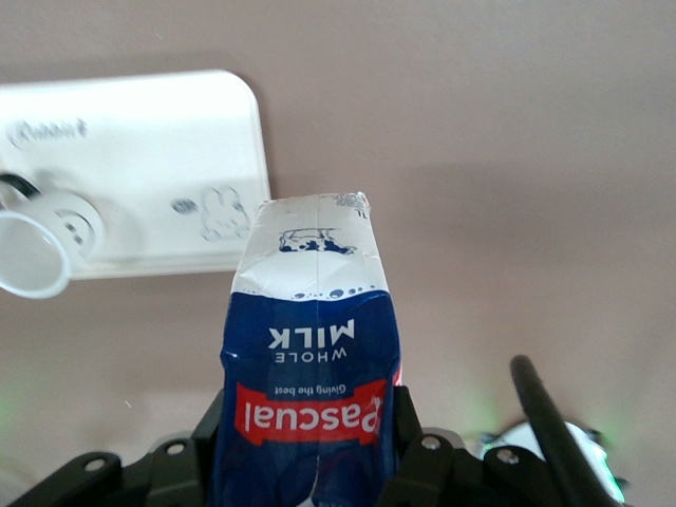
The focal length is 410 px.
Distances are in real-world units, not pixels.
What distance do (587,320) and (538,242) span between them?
147 mm

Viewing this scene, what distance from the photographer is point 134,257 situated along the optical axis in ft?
1.647

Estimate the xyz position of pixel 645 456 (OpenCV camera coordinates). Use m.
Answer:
(0.500, 0.330, 0.663)

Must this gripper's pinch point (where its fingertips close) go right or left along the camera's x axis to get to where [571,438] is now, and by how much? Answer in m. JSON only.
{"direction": "right", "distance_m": 0.104}

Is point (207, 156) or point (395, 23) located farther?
point (207, 156)

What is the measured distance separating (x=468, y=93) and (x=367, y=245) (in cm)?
32.0

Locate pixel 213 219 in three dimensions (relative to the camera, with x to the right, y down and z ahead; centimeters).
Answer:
(-14.8, -4.2, 47.7)

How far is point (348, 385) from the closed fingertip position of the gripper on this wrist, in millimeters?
49

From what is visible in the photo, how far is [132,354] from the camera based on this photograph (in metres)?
0.578

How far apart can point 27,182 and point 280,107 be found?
0.959ft

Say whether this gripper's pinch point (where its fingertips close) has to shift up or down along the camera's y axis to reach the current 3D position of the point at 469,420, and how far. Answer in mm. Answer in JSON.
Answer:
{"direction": "down", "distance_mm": 197}

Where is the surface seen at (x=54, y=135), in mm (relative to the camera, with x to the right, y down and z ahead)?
(-309, -129, 437)

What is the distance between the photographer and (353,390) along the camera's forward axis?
121 millimetres

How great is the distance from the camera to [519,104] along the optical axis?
42.4cm

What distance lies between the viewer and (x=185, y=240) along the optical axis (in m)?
0.490

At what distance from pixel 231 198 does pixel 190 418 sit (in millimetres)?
380

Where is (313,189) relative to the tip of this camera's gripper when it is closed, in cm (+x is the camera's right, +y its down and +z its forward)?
(-2.0, -13.5, 30.3)

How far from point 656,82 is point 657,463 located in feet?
2.010

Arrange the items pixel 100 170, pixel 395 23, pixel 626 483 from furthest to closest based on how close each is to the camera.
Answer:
pixel 626 483
pixel 100 170
pixel 395 23

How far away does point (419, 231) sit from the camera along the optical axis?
19.24 inches

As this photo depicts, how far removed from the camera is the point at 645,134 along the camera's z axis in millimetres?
436

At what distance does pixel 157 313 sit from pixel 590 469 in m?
0.526

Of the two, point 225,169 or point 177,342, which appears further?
point 177,342

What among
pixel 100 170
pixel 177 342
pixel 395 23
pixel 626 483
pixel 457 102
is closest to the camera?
pixel 395 23

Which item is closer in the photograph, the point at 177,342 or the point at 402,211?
the point at 402,211

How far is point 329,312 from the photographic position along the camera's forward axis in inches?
5.45

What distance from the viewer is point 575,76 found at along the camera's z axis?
412 millimetres
